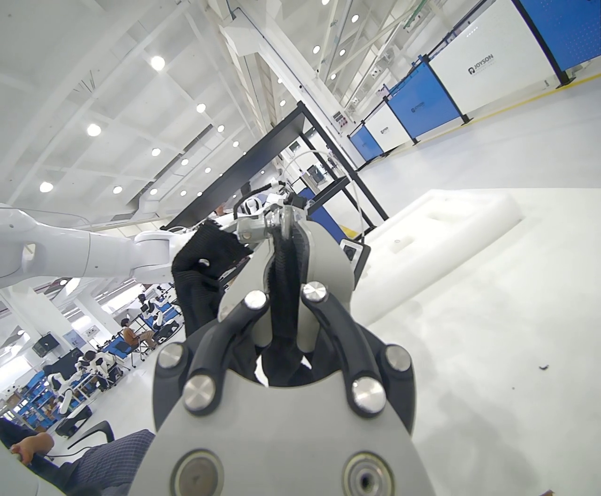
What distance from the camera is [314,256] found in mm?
103

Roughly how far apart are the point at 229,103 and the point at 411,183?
5.020m

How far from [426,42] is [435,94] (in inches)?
82.05

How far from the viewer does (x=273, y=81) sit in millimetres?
5040

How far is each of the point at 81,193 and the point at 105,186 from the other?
51.0cm

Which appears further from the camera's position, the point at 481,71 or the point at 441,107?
the point at 441,107

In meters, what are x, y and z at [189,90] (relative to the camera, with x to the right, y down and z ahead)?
(-2.000, -3.007, 4.518)

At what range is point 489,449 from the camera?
0.478 feet

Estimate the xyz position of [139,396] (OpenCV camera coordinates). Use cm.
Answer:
(-206.2, 221.3, 304.9)

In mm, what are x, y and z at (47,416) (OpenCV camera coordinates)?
(-4382, 3272, 3701)

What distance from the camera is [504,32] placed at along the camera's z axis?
1961 mm

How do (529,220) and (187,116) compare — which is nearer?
(529,220)

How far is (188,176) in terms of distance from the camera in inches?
255.33

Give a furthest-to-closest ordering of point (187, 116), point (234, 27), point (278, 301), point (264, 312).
point (187, 116), point (234, 27), point (278, 301), point (264, 312)

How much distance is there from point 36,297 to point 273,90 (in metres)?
6.687

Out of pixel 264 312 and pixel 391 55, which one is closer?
pixel 264 312

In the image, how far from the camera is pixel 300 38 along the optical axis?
15.310 ft

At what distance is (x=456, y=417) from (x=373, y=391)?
0.684 feet

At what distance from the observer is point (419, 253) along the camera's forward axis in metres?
0.333

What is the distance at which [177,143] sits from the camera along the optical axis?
5.638 meters

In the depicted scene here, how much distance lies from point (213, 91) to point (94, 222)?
4.420 meters

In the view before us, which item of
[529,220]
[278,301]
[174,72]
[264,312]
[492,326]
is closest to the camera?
[264,312]

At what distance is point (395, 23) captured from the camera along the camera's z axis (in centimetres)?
480.7
